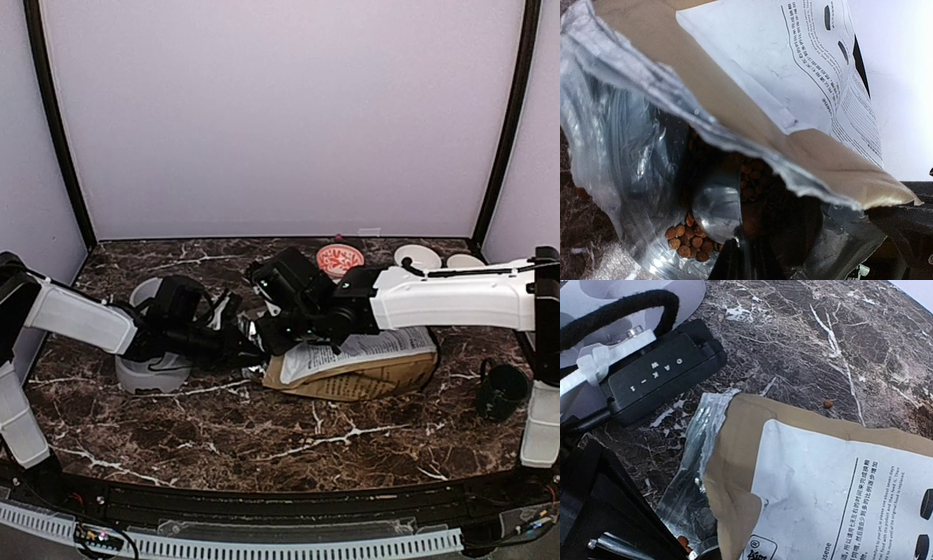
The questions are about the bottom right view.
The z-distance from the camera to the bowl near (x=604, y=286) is 282 mm.
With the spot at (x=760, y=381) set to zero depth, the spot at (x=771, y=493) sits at -125 mm.
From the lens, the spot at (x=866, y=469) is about 136 mm away.
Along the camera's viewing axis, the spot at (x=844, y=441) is 144 mm out.
